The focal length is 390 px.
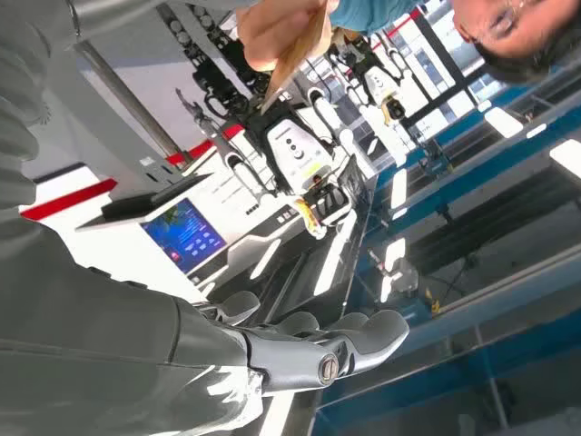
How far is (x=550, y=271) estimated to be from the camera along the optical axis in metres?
2.03

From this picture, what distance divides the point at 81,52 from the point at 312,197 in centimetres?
134.8

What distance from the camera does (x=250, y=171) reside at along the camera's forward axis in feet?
7.10

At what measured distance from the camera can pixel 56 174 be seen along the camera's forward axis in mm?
3421

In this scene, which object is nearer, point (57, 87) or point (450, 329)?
point (57, 87)

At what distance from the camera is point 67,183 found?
345.2 centimetres

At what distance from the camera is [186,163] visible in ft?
6.43

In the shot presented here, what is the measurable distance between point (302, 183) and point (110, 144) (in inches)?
40.68

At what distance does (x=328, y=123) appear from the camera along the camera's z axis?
7.351 ft

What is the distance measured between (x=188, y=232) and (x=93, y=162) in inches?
230.03

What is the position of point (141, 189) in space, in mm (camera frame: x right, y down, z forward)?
(-511, -97, 1353)

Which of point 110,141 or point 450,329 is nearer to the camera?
point 110,141

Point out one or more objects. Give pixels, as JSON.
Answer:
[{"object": "card", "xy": [298, 50]}]

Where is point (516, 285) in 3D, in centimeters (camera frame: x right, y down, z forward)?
(124.2, 37.3, 210.4)

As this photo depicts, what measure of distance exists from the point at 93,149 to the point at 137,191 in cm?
20.0

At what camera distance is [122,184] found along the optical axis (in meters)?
1.37

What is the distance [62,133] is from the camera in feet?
4.42
